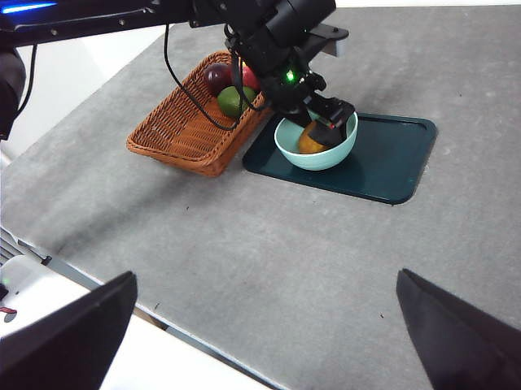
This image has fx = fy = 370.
Side offset from my fingertips to the bowl located at column 313, row 158, in metres? Return JSON. Count right as positive. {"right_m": 0.063}
how far is the fruit located at column 310, row 142 off the gripper centerline, left or right, in metres? Return JSON. Count right as positive. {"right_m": 0.062}
how far do the fingers have to go forward to get to the bowl located at column 313, row 158
Give it in metres. Return JSON. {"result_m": 0.375}
find the forward offset of the fruit located at column 310, row 142 from the fingertips along the gripper's pointing direction
Give it in metres. Return JSON. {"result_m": 0.409}
